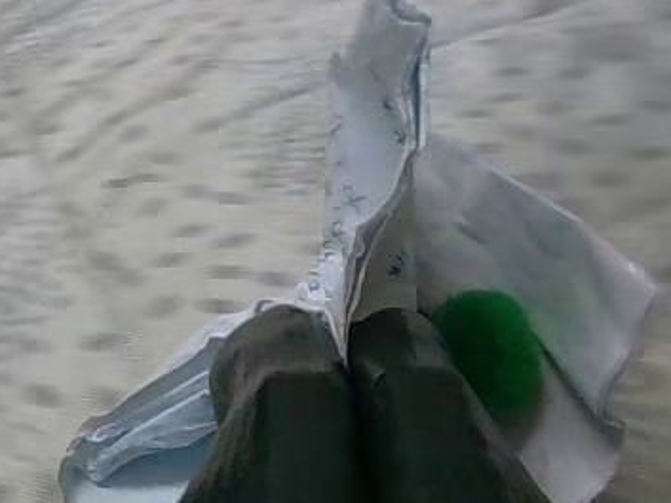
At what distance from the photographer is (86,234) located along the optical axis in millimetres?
200

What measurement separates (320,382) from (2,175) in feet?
0.598

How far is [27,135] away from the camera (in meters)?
0.237

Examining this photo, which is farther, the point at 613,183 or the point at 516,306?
the point at 613,183

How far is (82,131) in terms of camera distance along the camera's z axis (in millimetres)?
236

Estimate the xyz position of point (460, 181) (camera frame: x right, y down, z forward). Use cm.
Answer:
(2.1, -1.2, 13.5)

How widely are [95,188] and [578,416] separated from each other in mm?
143

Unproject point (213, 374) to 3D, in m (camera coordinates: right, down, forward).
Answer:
(-0.015, 0.016, 0.096)

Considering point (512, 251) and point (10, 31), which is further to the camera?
point (10, 31)

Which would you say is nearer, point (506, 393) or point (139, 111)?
point (506, 393)

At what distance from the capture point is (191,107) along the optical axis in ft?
0.784

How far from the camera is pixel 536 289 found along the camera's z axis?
13.4 cm

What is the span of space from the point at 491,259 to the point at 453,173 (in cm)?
1.6

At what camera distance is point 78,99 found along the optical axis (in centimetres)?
25.0

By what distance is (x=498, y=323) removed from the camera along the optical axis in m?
0.125

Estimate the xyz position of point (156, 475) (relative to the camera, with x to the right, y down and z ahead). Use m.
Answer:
(-0.030, 0.037, 0.124)

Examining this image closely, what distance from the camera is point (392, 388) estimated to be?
0.238ft

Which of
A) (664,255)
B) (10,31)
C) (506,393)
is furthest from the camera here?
(10,31)

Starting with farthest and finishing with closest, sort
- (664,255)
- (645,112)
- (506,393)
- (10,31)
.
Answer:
(10,31) → (645,112) → (664,255) → (506,393)

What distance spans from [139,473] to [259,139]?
0.120m

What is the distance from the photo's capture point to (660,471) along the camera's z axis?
0.134 metres

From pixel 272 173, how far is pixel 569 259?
0.098 meters
